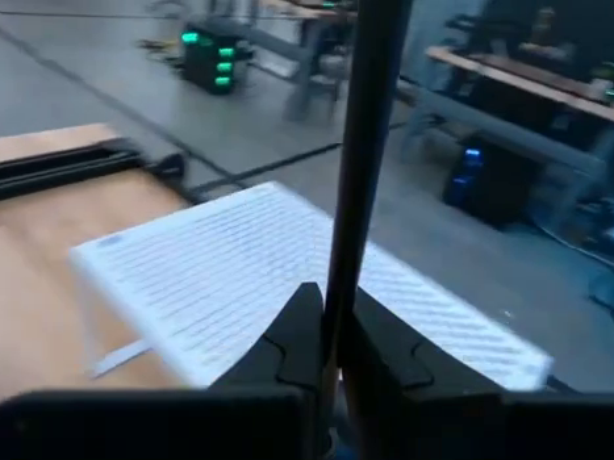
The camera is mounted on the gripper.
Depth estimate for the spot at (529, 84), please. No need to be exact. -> That's 2.6 m.
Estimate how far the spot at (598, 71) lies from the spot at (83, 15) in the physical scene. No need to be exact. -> They're about 5.0 m apart.
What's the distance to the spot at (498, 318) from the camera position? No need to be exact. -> Roughly 2.0 m.
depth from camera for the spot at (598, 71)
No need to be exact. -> Roughly 2.8 m from the viewpoint.
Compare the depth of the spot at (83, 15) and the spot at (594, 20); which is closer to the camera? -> the spot at (594, 20)
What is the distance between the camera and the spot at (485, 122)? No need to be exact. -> 2.8 m, roughly.
